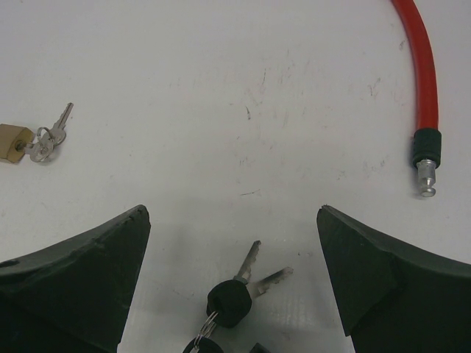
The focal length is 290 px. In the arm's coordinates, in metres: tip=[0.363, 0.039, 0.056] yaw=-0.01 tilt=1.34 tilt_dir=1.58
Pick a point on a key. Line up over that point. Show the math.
Key: pixel (229, 299)
Where the gripper would land: (240, 234)
Error right in the picture ~ -0.005 m
Error up in the picture ~ -0.041 m
Picture right, in the arm's axes = (cos(yaw), sin(yaw)) = (cos(-0.01), sin(-0.01)) = (1.000, -0.010)
Picture up, in the arm's axes = (-sin(yaw), cos(yaw)) = (0.010, 1.000)
Move = error right * picture right + error up * picture up = -0.005 * (1.000, -0.010) + (-0.041) * (0.010, 1.000) = (-0.005, -0.041) m
New position = tip + move = (0.363, 0.039) + (-0.005, -0.041) = (0.358, -0.002) m
Length of the move = sqrt((-0.005)**2 + (-0.041)**2) = 0.041 m
Lined up before moving (within 0.02 m)? 0.041 >= 0.02, so no
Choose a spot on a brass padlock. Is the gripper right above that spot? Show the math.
Brass padlock: pixel (15, 137)
Where the gripper would land: (240, 234)
Error right in the picture ~ -0.173 m
Error up in the picture ~ 0.074 m
Picture right, in the arm's axes = (cos(yaw), sin(yaw)) = (cos(-0.01), sin(-0.01)) = (1.000, -0.010)
Picture up, in the arm's axes = (-sin(yaw), cos(yaw)) = (0.010, 1.000)
Move = error right * picture right + error up * picture up = -0.173 * (1.000, -0.010) + 0.074 * (0.010, 1.000) = (-0.172, 0.076) m
New position = tip + move = (0.363, 0.039) + (-0.172, 0.076) = (0.191, 0.115) m
Length of the move = sqrt((-0.172)**2 + 0.076**2) = 0.188 m
Lined up (within 0.02 m)? 0.188 >= 0.02, so no
